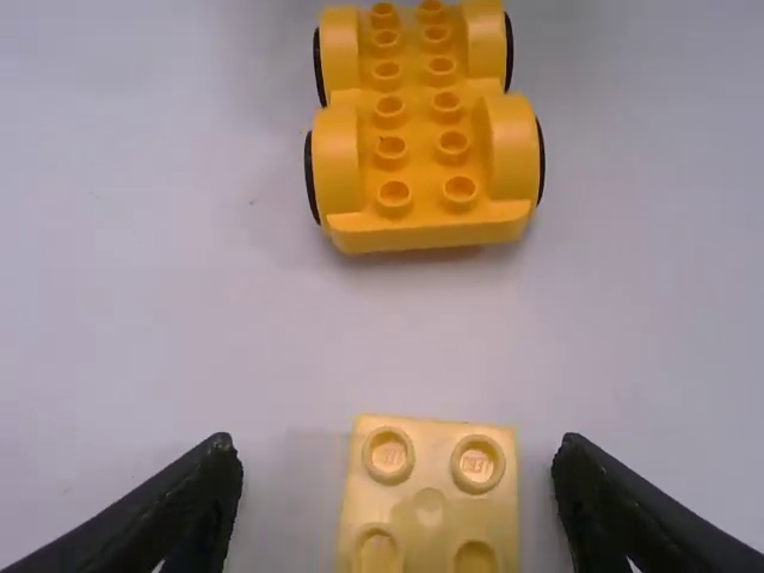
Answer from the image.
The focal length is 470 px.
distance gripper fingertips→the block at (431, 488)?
roughly 1.4 centimeters
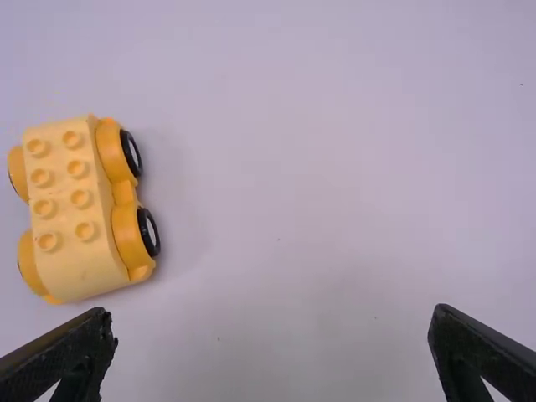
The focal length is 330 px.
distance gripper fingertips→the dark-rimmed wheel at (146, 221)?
roughly 9.5 centimeters
